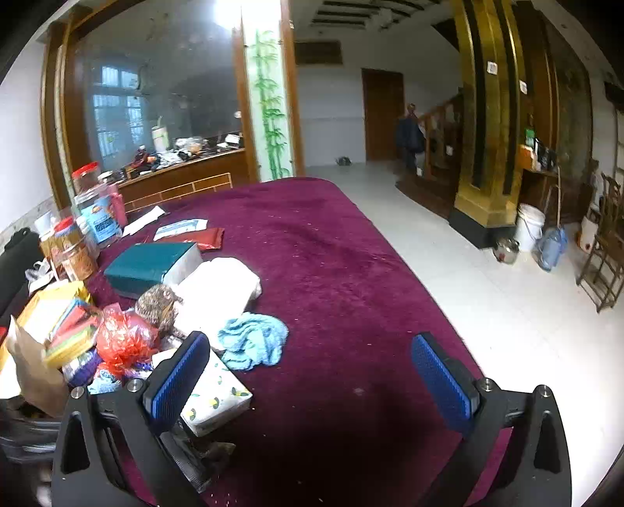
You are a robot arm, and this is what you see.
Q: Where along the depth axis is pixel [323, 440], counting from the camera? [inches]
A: 5.4 inches
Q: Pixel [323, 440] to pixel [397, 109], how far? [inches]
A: 205.3 inches
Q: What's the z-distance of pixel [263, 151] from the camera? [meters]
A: 1.268 meters
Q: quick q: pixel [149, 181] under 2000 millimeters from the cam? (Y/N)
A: Y
